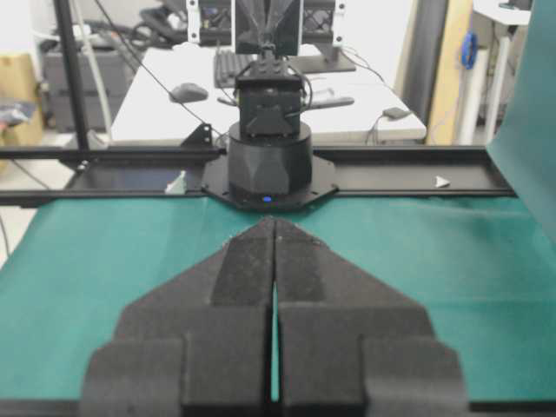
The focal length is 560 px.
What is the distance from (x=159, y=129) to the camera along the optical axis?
1.14m

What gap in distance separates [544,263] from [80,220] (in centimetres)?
60.8

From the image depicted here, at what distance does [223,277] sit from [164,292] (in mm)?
13

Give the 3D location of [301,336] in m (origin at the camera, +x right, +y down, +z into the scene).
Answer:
(0.004, 0.020, 0.093)

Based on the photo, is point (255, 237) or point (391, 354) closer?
point (391, 354)

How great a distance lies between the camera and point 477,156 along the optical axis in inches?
39.41

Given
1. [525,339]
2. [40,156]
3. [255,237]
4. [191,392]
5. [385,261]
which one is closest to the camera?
[191,392]

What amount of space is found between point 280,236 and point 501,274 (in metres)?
0.61

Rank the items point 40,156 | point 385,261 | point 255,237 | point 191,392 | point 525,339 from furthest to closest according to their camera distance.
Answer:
point 40,156, point 385,261, point 525,339, point 255,237, point 191,392

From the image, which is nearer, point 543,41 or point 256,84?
point 543,41

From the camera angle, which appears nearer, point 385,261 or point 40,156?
point 385,261

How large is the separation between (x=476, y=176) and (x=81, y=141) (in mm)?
690

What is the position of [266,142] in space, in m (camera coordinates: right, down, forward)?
(-0.011, -0.103, 0.781)

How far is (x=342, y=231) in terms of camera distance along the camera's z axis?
30.08 inches

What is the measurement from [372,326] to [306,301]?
1.4 cm

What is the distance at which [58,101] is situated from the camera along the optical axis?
3556 mm

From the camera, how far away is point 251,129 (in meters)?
0.77

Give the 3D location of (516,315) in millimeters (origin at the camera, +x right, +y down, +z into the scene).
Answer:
(260, 107, 607)

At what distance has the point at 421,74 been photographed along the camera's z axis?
2341 millimetres

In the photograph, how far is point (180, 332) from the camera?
0.284ft

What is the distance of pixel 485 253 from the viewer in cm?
71.8

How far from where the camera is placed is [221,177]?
0.86m

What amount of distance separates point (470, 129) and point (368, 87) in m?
1.26
